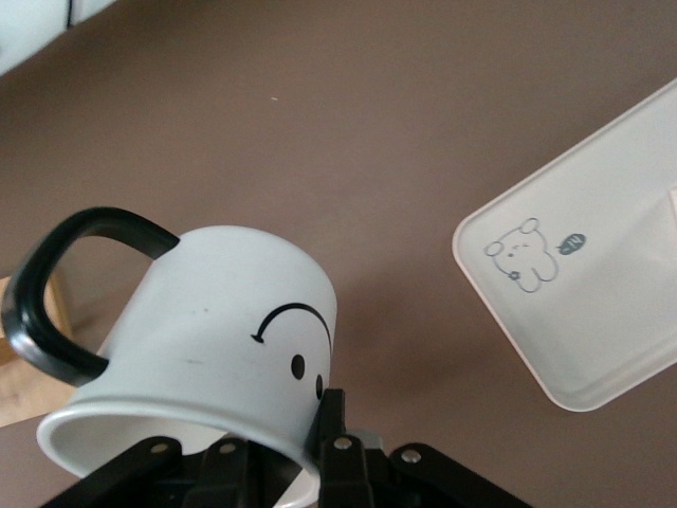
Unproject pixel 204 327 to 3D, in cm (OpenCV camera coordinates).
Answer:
(-4.4, 2.2, 13.1)

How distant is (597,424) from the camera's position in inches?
15.60

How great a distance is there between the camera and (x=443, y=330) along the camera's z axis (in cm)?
41.6

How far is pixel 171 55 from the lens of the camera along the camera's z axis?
45.6 cm

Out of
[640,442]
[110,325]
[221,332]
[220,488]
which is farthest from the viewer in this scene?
[110,325]

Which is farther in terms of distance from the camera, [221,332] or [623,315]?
[623,315]

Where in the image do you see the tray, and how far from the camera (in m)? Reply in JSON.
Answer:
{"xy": [603, 307], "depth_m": 0.395}

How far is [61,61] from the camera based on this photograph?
47.3cm

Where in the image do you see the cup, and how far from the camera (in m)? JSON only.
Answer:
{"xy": [212, 339], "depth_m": 0.128}

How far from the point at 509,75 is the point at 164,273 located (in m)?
0.399

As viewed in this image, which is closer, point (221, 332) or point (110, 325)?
point (221, 332)

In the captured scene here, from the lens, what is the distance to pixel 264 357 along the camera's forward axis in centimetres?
13.2

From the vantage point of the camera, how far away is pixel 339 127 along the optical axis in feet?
1.418

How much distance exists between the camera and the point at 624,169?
15.49 inches

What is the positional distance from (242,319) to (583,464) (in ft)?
1.364

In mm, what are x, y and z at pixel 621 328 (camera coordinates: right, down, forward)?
(270, 68, 392)

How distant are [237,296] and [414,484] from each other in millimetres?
81

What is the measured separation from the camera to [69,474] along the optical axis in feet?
1.521

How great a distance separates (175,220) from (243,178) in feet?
0.299
